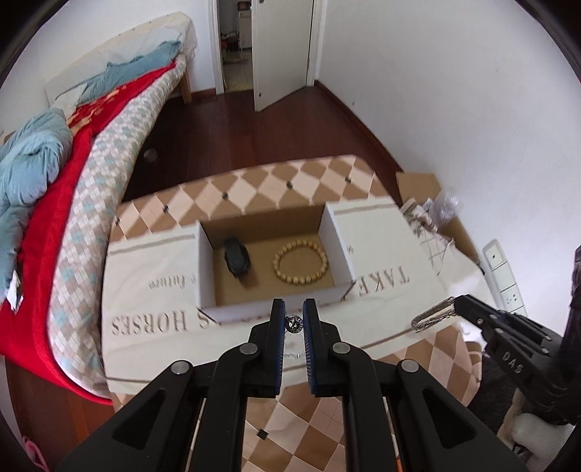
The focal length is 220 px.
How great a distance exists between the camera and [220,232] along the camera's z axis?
0.30 metres

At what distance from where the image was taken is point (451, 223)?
744 mm

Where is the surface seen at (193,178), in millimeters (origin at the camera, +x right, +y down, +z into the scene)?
(-518, -354, 1045)

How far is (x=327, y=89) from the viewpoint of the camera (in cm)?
160.6

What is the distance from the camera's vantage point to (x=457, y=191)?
2.329 feet

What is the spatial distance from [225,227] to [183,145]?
125.1 centimetres

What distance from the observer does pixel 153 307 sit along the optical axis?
0.28 m

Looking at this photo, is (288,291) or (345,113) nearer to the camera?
(288,291)

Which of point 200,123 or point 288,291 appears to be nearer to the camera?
point 288,291

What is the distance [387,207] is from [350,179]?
0.10 meters

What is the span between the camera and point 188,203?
1.246ft

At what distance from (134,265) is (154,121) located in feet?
2.46

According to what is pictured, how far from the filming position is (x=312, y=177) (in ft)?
1.40

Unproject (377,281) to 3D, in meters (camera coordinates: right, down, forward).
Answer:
(0.130, 0.053, 0.321)

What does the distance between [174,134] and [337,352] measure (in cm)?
169.8

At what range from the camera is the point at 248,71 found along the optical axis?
6.751 feet

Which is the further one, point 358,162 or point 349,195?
point 358,162

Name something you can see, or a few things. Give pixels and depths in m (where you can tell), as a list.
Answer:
- pendant (293, 324)
- box (232, 313): 0.247 m
- bead bracelet (300, 264)
